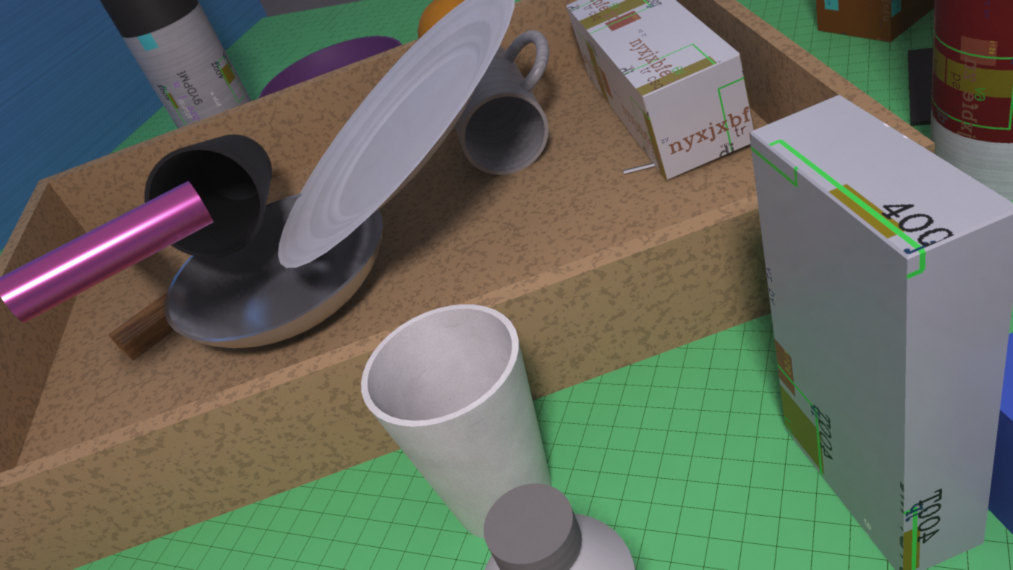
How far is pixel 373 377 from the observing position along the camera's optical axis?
381 millimetres

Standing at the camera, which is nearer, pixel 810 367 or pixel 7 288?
pixel 810 367

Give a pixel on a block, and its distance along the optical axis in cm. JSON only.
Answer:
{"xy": [142, 330], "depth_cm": 61.9}

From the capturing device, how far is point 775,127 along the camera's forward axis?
304mm

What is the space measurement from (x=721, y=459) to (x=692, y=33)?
0.322 meters

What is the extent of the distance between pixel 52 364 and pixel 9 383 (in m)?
0.060

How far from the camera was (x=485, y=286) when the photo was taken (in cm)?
56.6

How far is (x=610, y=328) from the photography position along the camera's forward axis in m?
0.458

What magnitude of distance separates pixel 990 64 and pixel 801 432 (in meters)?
0.228

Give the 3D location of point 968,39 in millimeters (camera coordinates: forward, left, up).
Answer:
(445, -247, 131)

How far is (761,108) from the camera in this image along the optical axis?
61.7cm

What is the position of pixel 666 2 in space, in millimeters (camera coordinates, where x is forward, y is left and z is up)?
(644, -123, 218)

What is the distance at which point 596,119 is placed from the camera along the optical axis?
69.4 centimetres

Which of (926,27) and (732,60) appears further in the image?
(926,27)

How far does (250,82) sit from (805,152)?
2.802ft

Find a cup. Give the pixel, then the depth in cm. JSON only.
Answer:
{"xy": [218, 191], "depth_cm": 68.4}

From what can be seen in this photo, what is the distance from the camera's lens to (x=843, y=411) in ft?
1.082

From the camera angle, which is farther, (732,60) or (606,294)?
(732,60)

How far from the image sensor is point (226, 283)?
0.639 m
